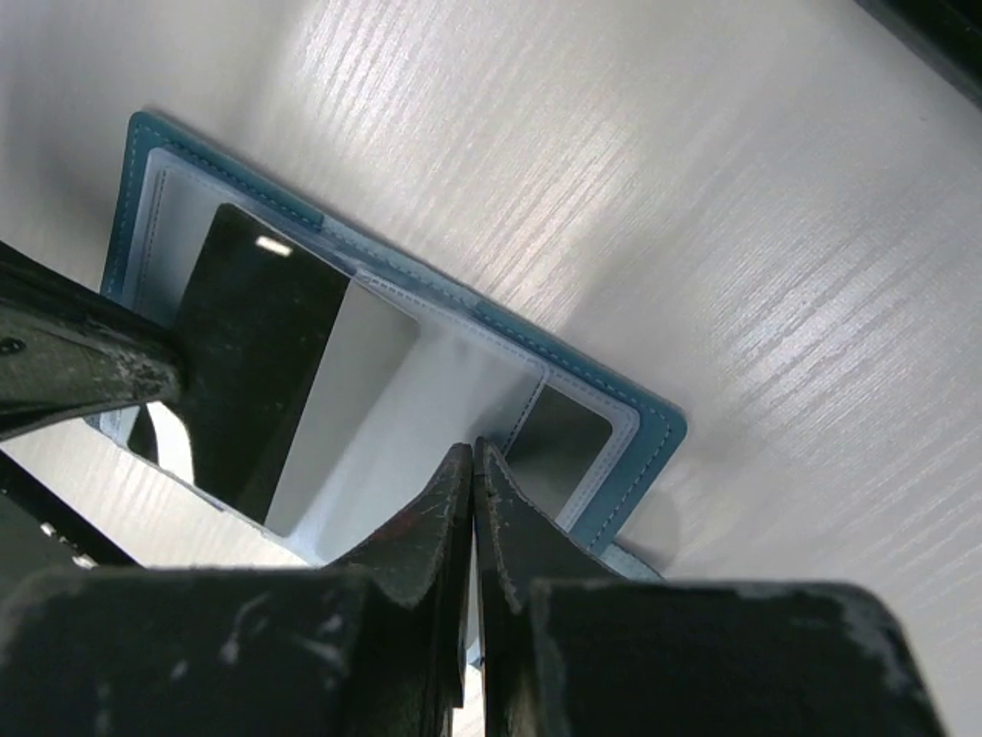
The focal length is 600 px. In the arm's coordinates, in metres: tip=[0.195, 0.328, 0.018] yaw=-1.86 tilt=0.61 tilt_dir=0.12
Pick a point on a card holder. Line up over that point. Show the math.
Card holder: pixel (462, 369)
Going straight down, the gripper lands at: (485, 441)
Error right in the picture ≈ -0.004 m
Error up in the picture ≈ 0.022 m
Picture right, in the arm's axes = (cos(yaw), sin(yaw)) = (cos(-1.86), sin(-1.86)) = (-0.285, -0.958)
Picture up, in the arm's axes = (-sin(yaw), cos(yaw)) = (0.958, -0.285)
Move = error right × picture right + error up × picture up = -0.004 × (-0.285, -0.958) + 0.022 × (0.958, -0.285) = (0.022, -0.002) m
New position = tip + move = (0.195, 0.328) + (0.022, -0.002) = (0.217, 0.326) m
Length of the move = √(0.022² + (-0.002)²) = 0.022 m
Lined up before moving (within 0.02 m)? 0.022 ≥ 0.02, so no
